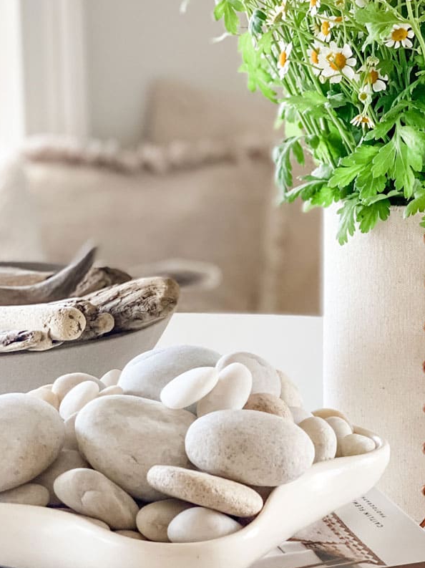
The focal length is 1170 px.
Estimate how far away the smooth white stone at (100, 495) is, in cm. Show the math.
Edges: (55, 478), (136, 514)
Actual span ≈ 4.1 cm
Span in pixels = sqrt((136 - 55)^2 + (514 - 478)^2) = 89 px
Distance = focal length * actual span / span in pixels = 1170 * 4.1 / 89 = 53.9 cm
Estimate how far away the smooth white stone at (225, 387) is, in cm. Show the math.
Edges: (238, 362), (201, 416)
Actual span ≈ 3.3 cm
Span in pixels = sqrt((238 - 201)^2 + (416 - 362)^2) = 65 px
Distance = focal length * actual span / span in pixels = 1170 * 3.3 / 65 = 59.4 cm
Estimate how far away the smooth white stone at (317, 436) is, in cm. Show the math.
Edges: (310, 415), (329, 460)
Actual span ≈ 2.5 cm
Span in pixels = sqrt((329 - 310)^2 + (460 - 415)^2) = 49 px
Distance = focal length * actual span / span in pixels = 1170 * 2.5 / 49 = 59.7 cm
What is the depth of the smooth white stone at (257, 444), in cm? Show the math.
Edges: (189, 427), (312, 466)
Actual span ≈ 6.1 cm
Span in pixels = sqrt((312 - 189)^2 + (466 - 427)^2) = 129 px
Distance = focal length * actual span / span in pixels = 1170 * 6.1 / 129 = 55.3 cm
